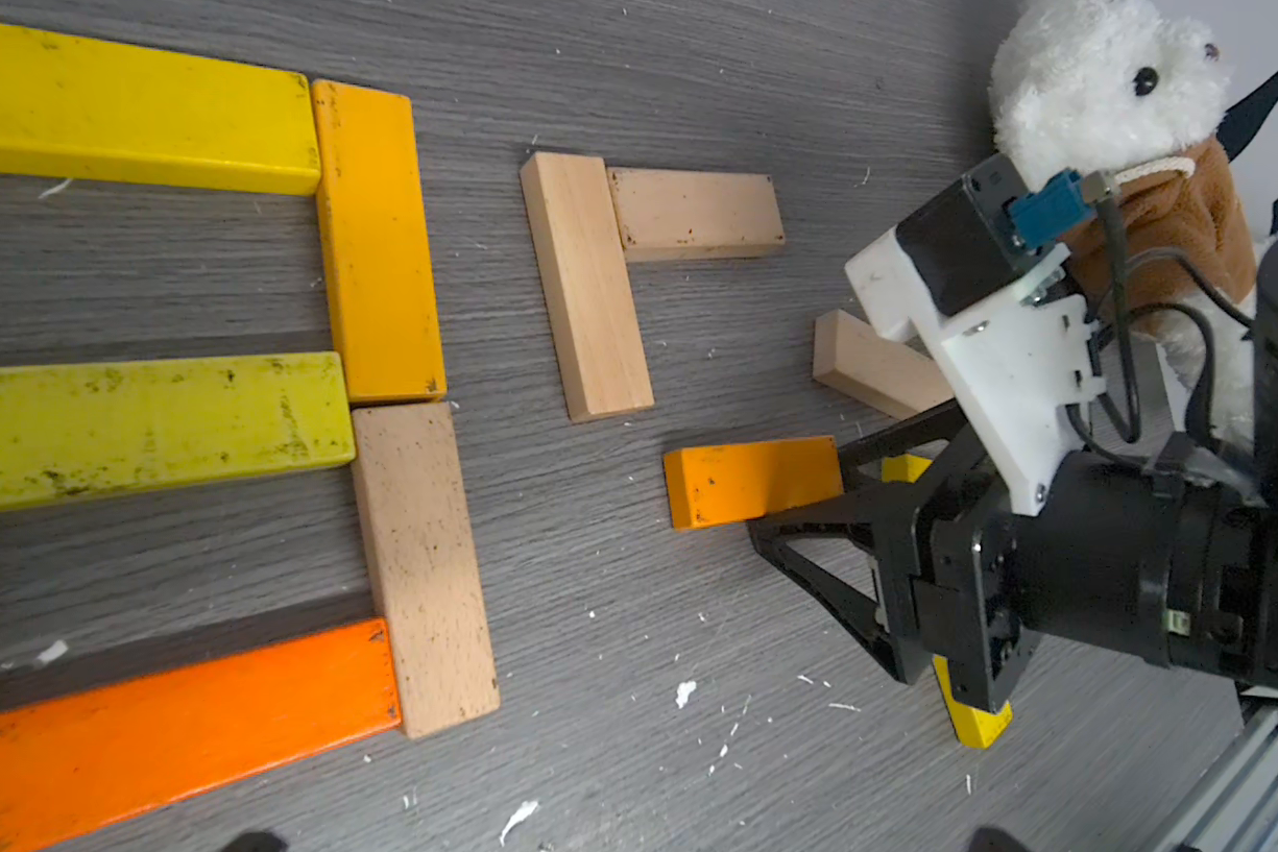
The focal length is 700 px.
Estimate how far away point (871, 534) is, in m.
0.240
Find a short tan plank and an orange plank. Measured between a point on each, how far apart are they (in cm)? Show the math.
Short tan plank: pixel (404, 470), depth ≈ 20.6 cm
Orange plank: pixel (77, 761), depth ≈ 15.7 cm
Offset across the image ≈ 8.7 cm
Depth offset = 20.6 - 15.7 = 4.9 cm
Distance = √(offset across the image² + depth offset²) = √(8.7² + 4.9²) = 10.0 cm
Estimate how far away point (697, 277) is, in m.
0.301
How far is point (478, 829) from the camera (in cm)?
21.8
